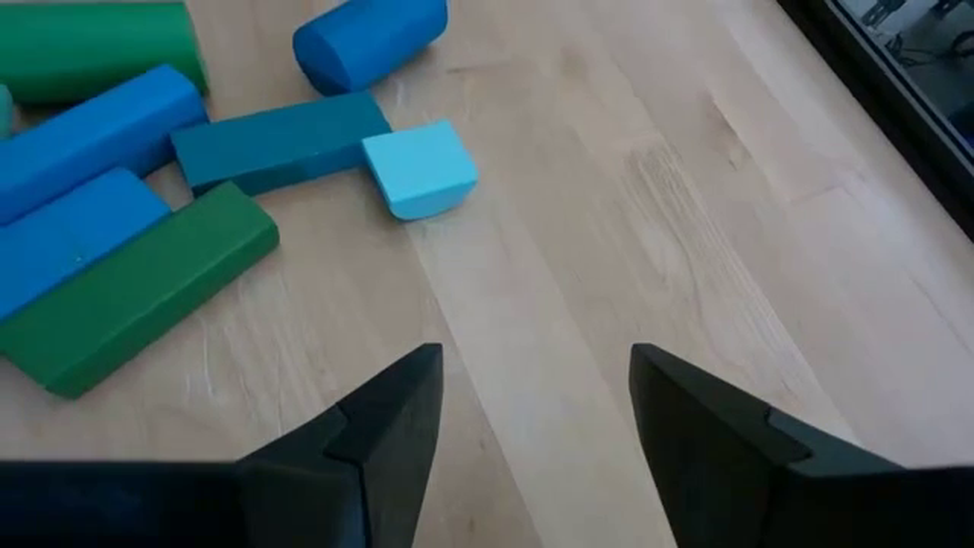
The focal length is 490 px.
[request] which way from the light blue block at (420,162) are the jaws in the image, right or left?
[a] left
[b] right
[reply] b
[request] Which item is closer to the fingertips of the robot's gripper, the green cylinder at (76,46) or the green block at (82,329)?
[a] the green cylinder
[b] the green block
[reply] b
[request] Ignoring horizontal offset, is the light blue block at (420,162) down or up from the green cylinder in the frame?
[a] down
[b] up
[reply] a
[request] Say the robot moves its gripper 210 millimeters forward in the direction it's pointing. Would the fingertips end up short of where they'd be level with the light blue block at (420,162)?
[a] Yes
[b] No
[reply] b
